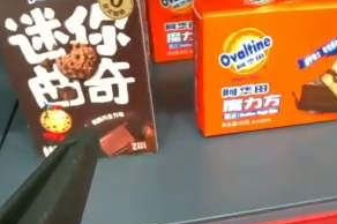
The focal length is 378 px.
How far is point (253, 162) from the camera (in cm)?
28.6
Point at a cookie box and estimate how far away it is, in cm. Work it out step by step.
Position in the image: (77, 53)
Endpoints: (3, 55), (144, 42)
Apparent size = sqrt((144 - 3)^2 + (55 - 42)^2) = 142 px
Physical size ≈ 8.7 cm
Depth = focal length * physical size / apparent size = 378 * 8.7 / 142 = 23.2 cm
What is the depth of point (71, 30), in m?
0.23
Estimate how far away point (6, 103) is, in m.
0.36
